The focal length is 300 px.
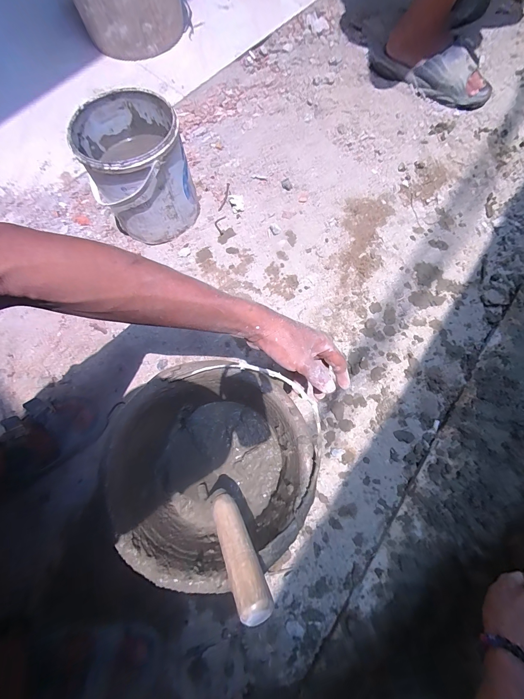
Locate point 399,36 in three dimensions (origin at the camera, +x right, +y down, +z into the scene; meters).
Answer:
(0.315, -0.718, 0.694)

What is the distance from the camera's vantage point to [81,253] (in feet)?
0.834

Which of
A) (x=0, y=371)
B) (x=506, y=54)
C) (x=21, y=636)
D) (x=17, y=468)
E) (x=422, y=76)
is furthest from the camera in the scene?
(x=506, y=54)

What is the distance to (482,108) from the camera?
2.396ft

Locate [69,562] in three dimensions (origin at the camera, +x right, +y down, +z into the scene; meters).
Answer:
(-0.300, 0.333, 0.472)

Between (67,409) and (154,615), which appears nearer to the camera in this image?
(154,615)

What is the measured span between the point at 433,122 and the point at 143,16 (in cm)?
73.3

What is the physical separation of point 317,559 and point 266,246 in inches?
22.53

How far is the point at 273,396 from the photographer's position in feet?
1.241

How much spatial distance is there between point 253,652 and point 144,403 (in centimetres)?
38.7

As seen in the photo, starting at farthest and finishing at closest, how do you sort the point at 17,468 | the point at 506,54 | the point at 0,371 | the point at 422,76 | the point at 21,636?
the point at 506,54 > the point at 422,76 > the point at 0,371 > the point at 17,468 > the point at 21,636

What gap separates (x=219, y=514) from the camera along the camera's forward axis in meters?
0.339

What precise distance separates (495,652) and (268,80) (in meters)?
1.142

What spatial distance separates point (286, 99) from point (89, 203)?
0.541 metres

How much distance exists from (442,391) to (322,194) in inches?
18.54

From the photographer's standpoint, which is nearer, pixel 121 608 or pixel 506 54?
pixel 121 608

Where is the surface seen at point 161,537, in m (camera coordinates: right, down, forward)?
(-0.124, 0.232, 0.374)

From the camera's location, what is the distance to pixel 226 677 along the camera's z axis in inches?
16.24

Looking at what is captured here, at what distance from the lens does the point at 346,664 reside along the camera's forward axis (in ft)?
1.356

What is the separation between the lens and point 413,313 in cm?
58.3

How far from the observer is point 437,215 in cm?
66.3

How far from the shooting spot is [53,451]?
50.5cm
